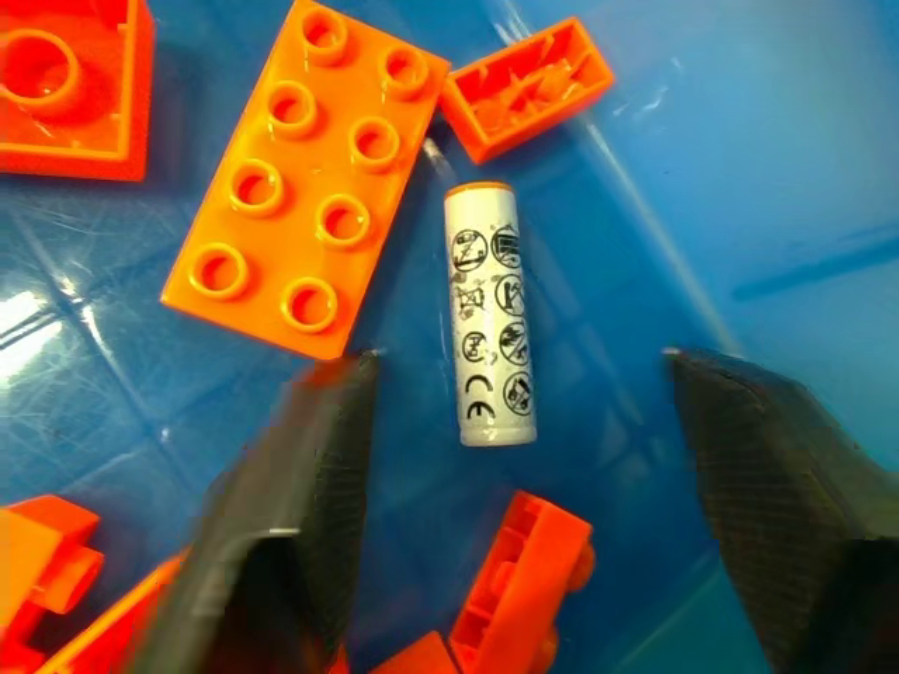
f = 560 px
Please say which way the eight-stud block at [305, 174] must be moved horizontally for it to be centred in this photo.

Right

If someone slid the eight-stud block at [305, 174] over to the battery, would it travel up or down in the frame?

Down

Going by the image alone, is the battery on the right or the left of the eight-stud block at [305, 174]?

Right

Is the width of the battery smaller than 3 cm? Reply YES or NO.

YES

